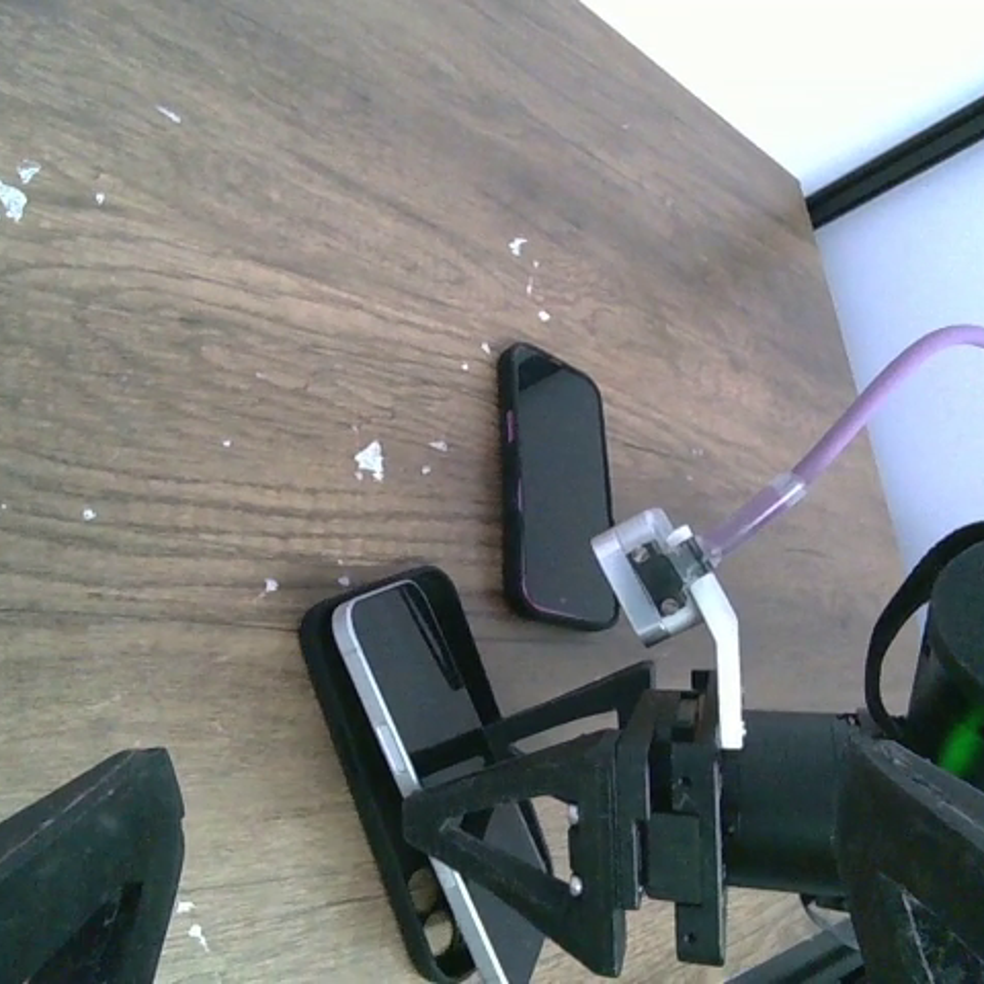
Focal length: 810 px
1. how far in front of the tool tip is the black phone case at x=378, y=800, along the approach
(Unit: m) Tell me briefly.
Estimated 0.149 m.
2. how far in front of the tool tip is the silver-edged phone at x=392, y=739, along the approach
(Unit: m) Tell me briefly.
Estimated 0.150 m.
3. What side-to-side motion aligns the claw with the silver-edged phone at x=392, y=739? (Unit: m) Tell me briefly.
0.040 m to the left to line up with the silver-edged phone at x=392, y=739.
4. If I want the fingers aimed exactly at the black phone case at x=378, y=800, how do I shift them without going forward? (Unit: m) Tell me briefly.
0.046 m to the left and 0.153 m down.
